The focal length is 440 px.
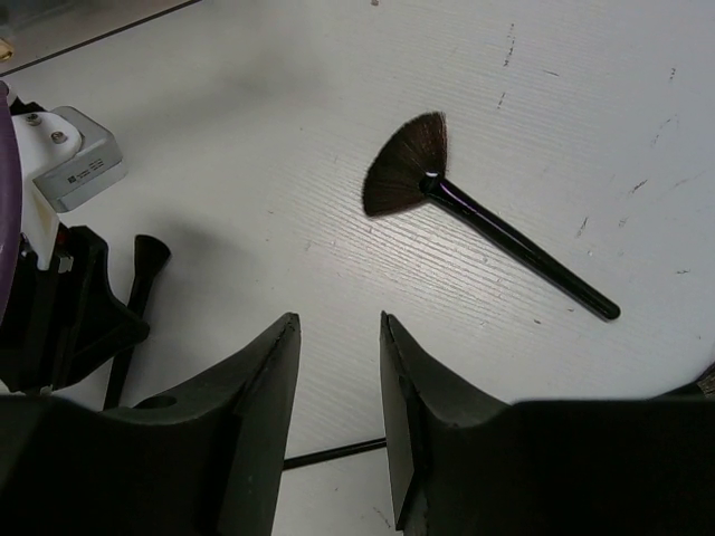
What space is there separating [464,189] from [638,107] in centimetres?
12.5

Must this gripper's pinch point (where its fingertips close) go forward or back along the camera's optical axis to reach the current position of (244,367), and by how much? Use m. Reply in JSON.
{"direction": "back", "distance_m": 0.054}

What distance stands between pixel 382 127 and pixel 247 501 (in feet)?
0.939

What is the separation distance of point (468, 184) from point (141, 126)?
272 mm

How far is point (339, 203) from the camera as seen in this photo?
0.320 m

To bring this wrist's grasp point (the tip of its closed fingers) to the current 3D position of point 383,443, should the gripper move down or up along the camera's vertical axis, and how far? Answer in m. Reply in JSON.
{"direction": "down", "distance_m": 0.096}

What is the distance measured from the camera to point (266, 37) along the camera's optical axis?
351mm

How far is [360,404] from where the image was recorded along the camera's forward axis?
297 millimetres

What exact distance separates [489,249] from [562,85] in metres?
0.126

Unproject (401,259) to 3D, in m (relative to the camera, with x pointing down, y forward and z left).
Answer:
(-0.010, 0.305, -0.030)

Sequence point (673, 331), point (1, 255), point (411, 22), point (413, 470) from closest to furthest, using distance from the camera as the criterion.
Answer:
point (413, 470)
point (1, 255)
point (673, 331)
point (411, 22)

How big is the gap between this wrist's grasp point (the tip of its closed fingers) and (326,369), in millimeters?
164

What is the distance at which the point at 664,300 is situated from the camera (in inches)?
10.60

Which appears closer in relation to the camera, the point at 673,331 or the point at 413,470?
the point at 413,470

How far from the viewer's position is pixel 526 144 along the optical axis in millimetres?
299

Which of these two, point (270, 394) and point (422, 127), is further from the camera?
point (422, 127)

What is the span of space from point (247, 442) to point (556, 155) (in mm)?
286

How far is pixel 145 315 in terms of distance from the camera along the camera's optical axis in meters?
0.339

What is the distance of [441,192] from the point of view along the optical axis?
0.980ft

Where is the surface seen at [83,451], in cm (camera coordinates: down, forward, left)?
(1.5, 3.8, 2.4)

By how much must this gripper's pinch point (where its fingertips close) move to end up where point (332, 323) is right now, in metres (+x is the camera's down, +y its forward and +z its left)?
(0.018, 0.159, 0.012)

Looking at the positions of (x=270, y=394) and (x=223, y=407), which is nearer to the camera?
(x=223, y=407)

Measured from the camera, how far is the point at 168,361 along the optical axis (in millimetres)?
330

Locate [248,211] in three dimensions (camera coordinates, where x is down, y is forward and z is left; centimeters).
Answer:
(-4.8, 33.3, 8.3)

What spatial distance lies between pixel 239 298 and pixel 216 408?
0.862 feet

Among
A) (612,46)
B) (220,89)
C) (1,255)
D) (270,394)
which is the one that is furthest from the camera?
(220,89)

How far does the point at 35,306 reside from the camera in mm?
209
